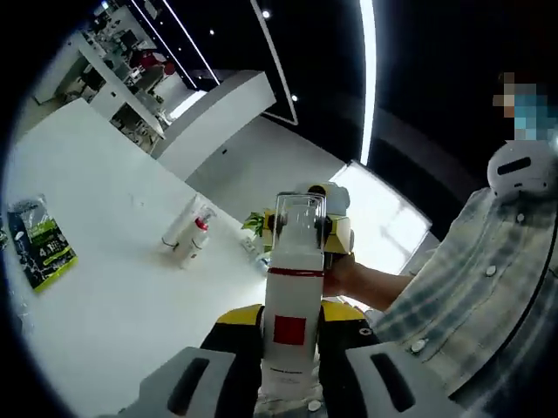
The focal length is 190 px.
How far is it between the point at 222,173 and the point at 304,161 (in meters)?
1.518

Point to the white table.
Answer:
(113,287)

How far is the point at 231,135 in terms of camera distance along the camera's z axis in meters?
2.743

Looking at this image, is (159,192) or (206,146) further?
(206,146)

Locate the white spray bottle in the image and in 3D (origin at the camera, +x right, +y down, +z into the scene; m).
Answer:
(291, 326), at (0.002, 0.057, 0.086)

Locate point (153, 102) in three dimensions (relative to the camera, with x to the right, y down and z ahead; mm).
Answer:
(-2322, -2047, 2043)

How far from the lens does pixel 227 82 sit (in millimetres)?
2316

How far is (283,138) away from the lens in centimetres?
324.2

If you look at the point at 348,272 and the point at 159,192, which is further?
the point at 159,192

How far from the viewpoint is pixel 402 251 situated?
230.0 cm

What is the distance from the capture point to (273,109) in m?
3.261

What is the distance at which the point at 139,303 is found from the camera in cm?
20.9

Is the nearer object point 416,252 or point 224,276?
point 224,276

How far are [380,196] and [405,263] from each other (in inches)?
43.51

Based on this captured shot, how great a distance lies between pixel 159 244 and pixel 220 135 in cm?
272.7

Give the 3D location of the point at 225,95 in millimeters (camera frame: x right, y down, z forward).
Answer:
(-913, -1853, 2156)

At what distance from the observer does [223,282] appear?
1.816 feet

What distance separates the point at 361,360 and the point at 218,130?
3063 mm

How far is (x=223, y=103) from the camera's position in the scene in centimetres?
222.2
